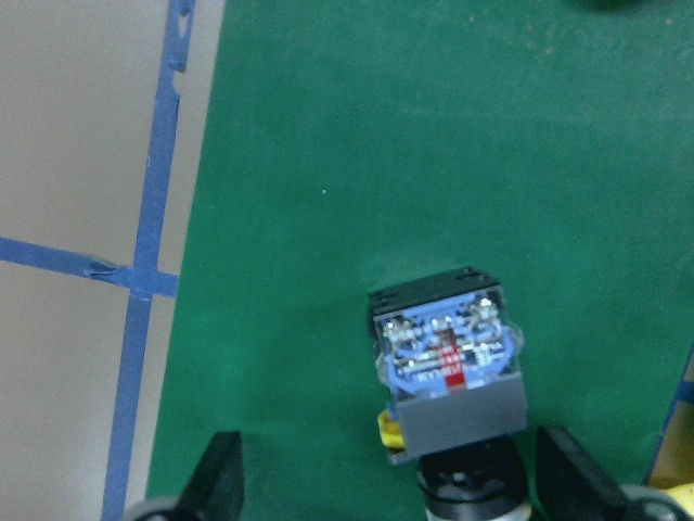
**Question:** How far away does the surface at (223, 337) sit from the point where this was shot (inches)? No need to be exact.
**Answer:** Roughly 6 in from the viewpoint.

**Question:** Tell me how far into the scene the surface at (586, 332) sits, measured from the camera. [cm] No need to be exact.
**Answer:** It's roughly 15 cm from the lens.

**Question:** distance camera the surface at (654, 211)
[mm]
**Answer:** I'd say 141 mm.

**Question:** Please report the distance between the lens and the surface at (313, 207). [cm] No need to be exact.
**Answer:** Depth: 14 cm.

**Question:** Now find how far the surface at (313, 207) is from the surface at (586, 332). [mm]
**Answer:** About 87 mm, straight-line.

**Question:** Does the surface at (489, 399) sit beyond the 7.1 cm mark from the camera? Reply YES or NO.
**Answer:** YES.

